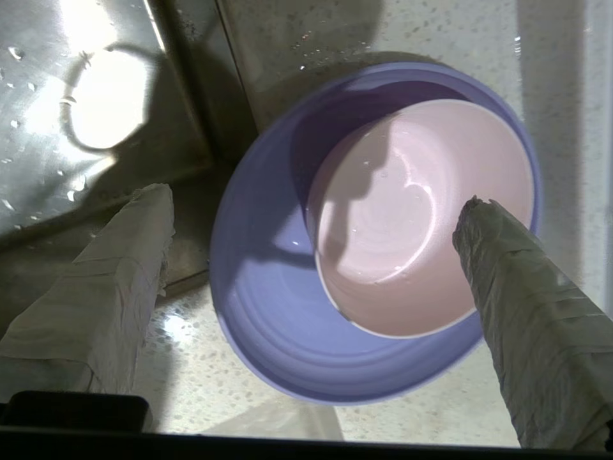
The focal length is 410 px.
**Question:** How far into the scene is the pink bowl near 417,223, counting from the camera? In mm, please. A rough figure will do.
**Answer:** 235 millimetres

**Question:** How far into the scene is the spot at 15,147, counting from the camera? In mm, please. A rough figure will do.
**Answer:** 348 millimetres

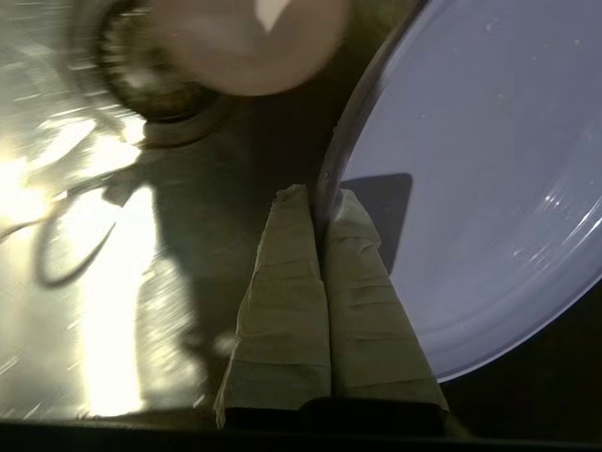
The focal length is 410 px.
**Question:** How far into the scene is the spot at 111,237, counting from the camera? In mm, please. A rough figure will do.
**Answer:** 275 millimetres

**Question:** How far into the scene is the spot at 215,95, counting from the camera? In mm, please. A rough figure will do.
**Answer:** 284 millimetres

